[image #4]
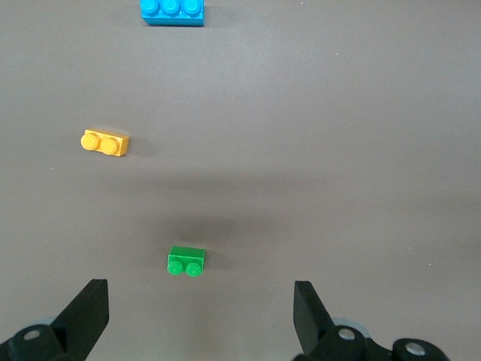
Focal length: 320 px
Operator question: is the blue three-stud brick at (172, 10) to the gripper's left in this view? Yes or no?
yes
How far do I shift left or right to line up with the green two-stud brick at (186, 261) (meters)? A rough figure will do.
Maybe 0.05 metres to the left.
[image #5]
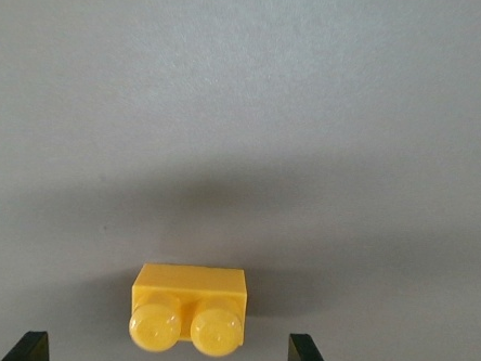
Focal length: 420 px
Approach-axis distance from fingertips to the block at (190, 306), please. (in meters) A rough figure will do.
0.07 metres forward.
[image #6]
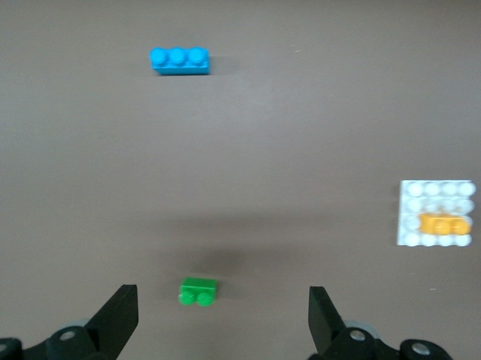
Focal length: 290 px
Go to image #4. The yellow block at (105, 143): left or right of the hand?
Easy: left.
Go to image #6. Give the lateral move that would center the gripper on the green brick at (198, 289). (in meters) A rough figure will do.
I'd say 0.07 metres to the left.
